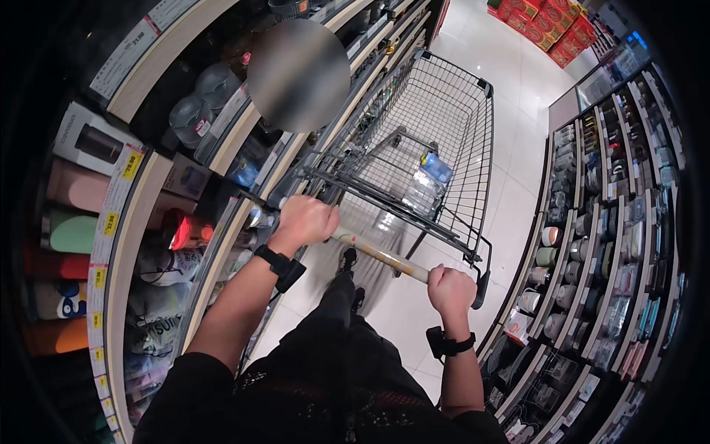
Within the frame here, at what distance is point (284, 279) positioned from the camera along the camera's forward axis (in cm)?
41.6

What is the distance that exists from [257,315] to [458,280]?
37.4cm

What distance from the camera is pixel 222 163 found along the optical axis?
35.3 cm

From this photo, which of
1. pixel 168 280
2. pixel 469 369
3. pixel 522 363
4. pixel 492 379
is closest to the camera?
pixel 469 369

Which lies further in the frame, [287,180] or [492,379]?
[492,379]

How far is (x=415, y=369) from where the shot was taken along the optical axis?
1285mm

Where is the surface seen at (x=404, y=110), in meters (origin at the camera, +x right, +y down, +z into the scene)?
(0.287, -0.538, 0.986)

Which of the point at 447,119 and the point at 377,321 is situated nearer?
the point at 447,119

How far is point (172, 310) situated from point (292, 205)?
0.434m

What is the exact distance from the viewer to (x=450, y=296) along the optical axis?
384mm

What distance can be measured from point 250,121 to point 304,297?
1399mm

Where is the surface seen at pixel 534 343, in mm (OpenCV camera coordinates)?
(1102, 710, 842)

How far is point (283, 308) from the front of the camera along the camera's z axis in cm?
156.0

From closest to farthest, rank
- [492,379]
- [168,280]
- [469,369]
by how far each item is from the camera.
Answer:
1. [469,369]
2. [168,280]
3. [492,379]

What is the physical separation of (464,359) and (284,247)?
39.9 centimetres

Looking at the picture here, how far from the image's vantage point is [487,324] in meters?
1.258

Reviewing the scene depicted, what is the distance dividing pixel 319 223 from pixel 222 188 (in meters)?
0.311

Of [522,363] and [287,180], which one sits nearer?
[287,180]

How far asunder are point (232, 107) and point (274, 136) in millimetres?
271

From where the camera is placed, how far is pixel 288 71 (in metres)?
0.526

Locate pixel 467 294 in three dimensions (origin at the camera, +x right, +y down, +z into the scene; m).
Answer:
(0.241, 0.144, 0.388)

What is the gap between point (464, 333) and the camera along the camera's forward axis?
14.15 inches

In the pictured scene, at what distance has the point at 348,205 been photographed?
1517 mm
